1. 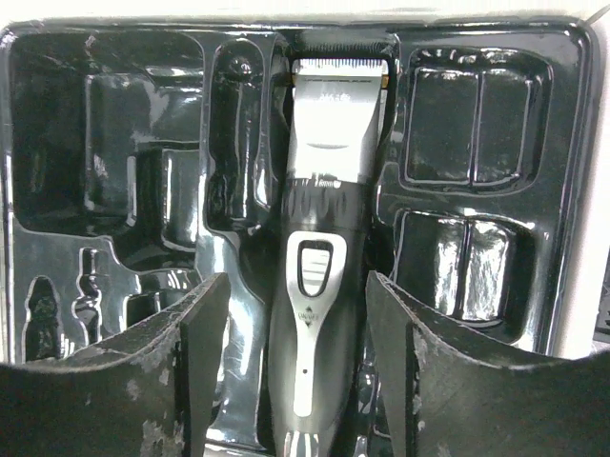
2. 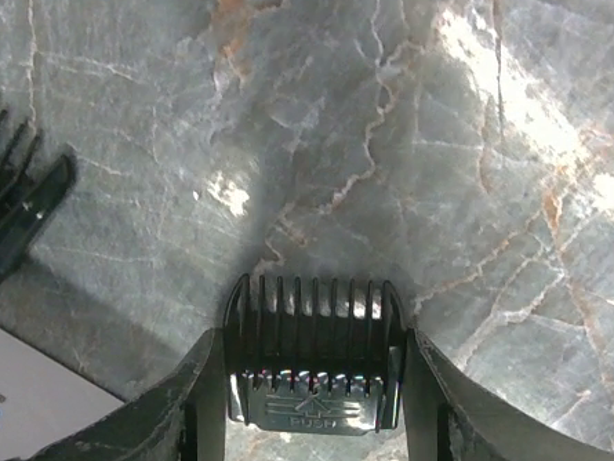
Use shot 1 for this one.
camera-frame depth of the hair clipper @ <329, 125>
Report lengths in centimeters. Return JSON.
{"estimate_cm": 15.8}

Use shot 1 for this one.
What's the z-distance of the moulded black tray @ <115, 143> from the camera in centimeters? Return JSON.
{"estimate_cm": 20.8}

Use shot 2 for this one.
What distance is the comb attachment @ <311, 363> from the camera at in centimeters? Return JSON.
{"estimate_cm": 14.2}

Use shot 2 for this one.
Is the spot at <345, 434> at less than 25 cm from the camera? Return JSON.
{"estimate": true}

